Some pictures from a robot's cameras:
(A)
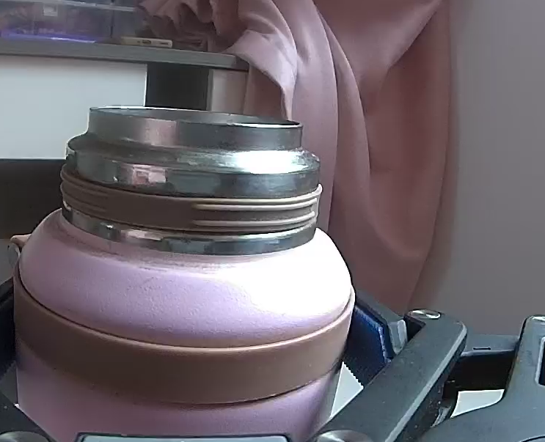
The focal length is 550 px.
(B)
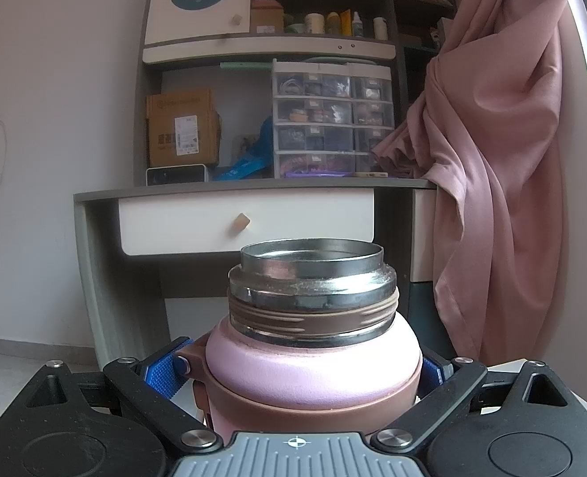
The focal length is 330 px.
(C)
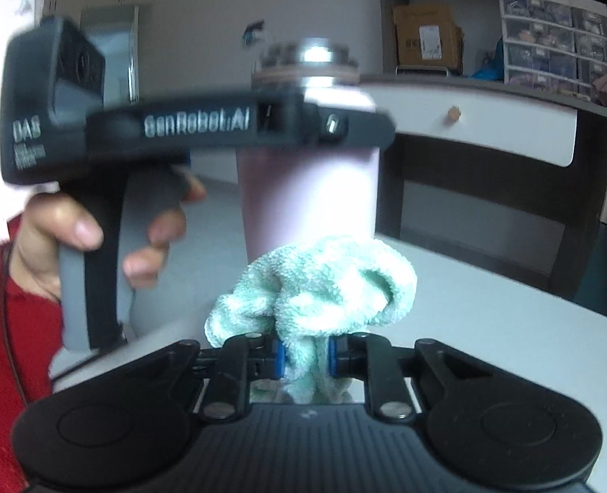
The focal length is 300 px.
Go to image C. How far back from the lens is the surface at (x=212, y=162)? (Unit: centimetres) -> 260.7
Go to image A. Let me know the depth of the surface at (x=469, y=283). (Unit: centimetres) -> 94.4
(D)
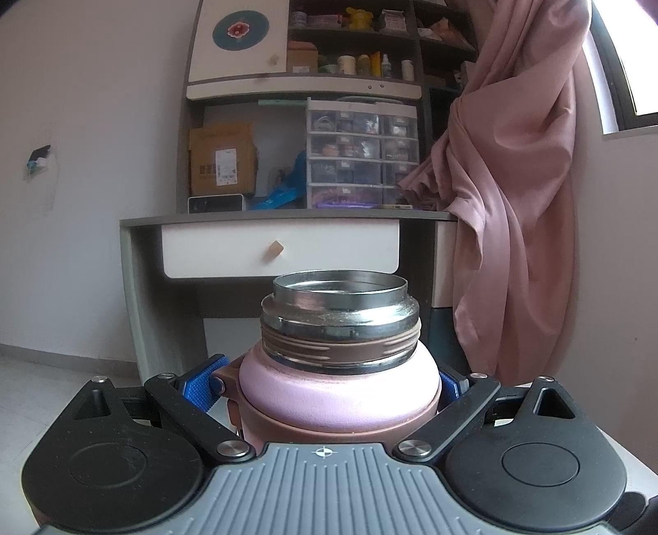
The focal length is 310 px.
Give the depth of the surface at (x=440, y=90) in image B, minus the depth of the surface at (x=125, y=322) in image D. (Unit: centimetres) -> -42.2
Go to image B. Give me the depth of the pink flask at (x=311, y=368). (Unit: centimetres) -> 8.5
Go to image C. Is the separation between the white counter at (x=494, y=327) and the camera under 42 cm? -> Yes.
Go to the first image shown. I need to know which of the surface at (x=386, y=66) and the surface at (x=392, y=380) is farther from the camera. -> surface at (x=386, y=66)
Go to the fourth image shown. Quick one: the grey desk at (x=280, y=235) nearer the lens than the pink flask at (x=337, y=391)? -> No.
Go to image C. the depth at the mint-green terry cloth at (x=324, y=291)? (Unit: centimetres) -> 10.4
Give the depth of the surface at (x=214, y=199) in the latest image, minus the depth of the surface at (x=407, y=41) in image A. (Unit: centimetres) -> 19.1
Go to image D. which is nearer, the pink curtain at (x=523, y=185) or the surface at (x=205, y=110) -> pink curtain at (x=523, y=185)
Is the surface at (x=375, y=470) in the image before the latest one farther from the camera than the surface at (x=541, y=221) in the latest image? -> No.
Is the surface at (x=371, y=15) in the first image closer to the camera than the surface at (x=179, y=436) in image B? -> No.
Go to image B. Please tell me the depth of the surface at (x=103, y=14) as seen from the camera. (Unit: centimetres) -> 112.7
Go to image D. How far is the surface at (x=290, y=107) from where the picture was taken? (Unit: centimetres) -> 107.1
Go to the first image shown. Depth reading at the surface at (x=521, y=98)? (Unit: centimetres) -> 82.8
